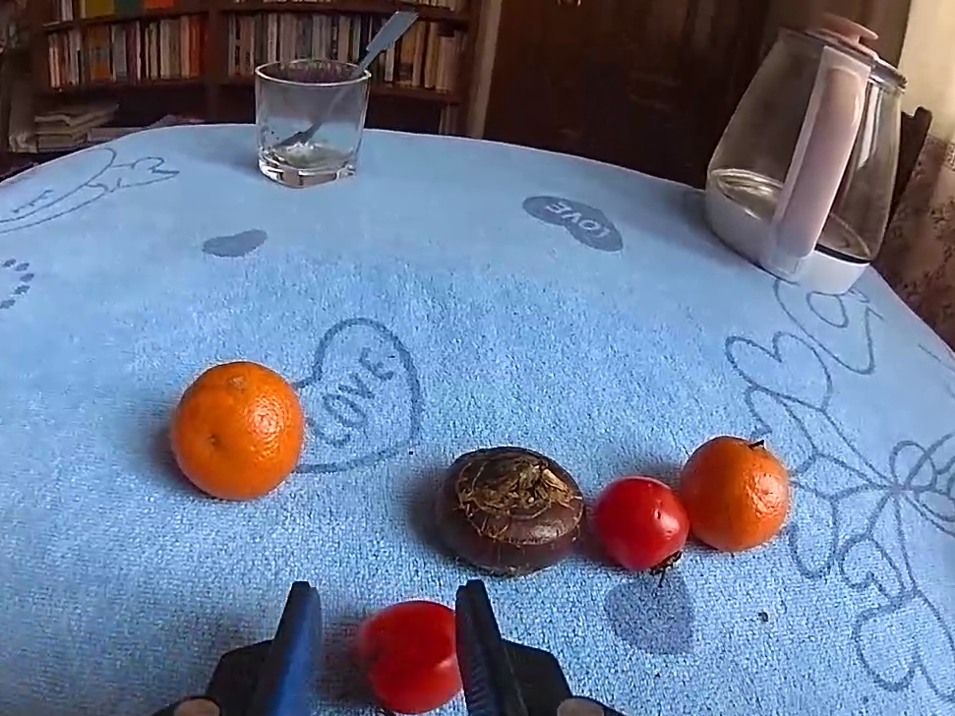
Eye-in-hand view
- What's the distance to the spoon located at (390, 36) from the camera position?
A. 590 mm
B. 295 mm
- B. 295 mm
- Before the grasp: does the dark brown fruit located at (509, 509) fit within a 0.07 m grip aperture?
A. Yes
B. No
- A. Yes
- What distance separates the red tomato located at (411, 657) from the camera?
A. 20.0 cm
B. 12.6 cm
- B. 12.6 cm
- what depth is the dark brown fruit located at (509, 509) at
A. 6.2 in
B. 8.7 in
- A. 6.2 in
